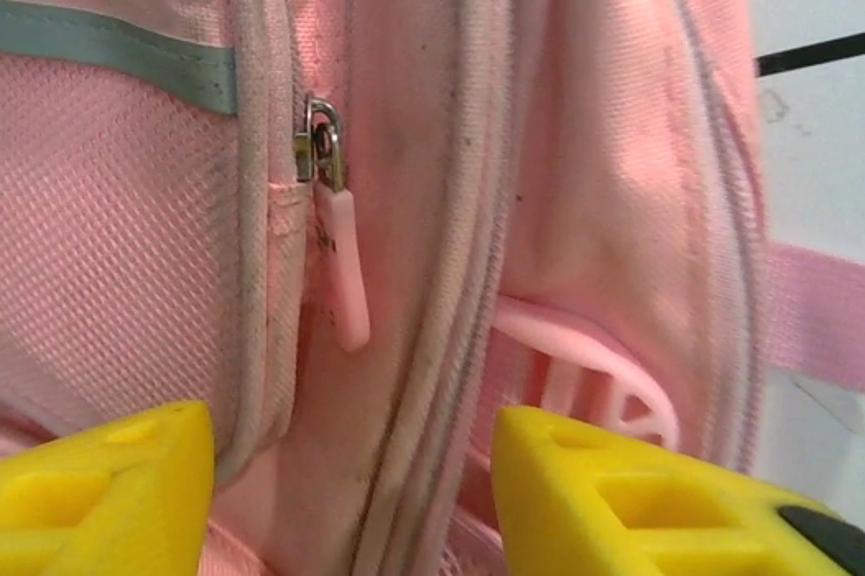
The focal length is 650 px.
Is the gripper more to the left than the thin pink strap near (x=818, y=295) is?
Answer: yes
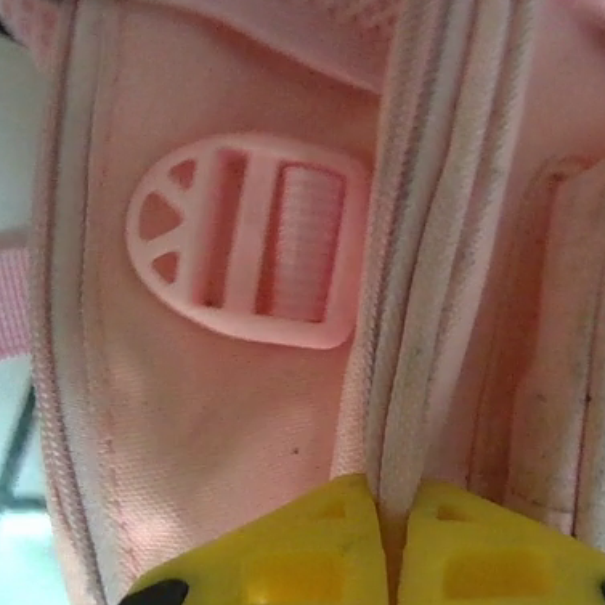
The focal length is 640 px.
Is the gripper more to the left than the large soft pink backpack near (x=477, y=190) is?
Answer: yes
